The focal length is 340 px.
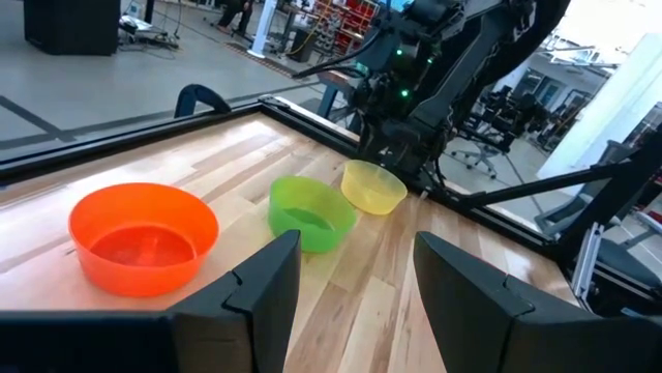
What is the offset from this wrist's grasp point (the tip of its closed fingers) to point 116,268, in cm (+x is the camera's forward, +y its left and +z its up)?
(14.6, 17.7, -4.2)

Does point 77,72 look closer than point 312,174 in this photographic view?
No

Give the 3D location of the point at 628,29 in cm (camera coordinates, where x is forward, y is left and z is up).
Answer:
(385.6, -342.7, 185.5)

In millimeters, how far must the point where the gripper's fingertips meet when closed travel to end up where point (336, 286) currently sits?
290

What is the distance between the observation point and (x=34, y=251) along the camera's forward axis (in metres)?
0.278

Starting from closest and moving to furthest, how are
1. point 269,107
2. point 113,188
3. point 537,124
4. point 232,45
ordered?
point 113,188 < point 269,107 < point 537,124 < point 232,45

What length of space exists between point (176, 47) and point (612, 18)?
5189mm

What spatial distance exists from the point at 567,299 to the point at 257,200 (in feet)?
1.821

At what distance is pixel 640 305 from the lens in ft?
2.231

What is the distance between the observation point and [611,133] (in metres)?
3.649

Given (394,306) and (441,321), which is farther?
(394,306)

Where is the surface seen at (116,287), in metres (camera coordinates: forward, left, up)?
(0.269, 0.176, -0.079)

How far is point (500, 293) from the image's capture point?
0.216 ft

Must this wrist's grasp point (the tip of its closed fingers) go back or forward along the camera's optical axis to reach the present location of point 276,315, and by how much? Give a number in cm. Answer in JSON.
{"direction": "back", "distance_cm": 3.4}

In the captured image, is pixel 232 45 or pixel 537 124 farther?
pixel 232 45

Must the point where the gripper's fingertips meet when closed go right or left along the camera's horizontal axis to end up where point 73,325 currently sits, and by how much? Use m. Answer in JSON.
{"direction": "left", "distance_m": 0.038}

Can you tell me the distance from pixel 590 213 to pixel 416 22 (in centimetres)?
50.4

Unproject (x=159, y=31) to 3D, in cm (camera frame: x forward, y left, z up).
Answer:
(380.2, 198.7, 180.7)

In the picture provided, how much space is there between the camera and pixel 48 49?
2.580 metres

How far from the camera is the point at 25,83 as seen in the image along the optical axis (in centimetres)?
213.8

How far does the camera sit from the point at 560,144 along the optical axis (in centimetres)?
403.6

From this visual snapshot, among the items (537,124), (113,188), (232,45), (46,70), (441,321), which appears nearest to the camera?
(441,321)

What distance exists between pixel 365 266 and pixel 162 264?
23.8cm

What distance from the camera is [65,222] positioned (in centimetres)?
31.3

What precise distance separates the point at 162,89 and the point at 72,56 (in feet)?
2.393

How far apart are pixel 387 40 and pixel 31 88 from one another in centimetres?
259.9

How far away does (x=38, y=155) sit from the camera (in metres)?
0.355
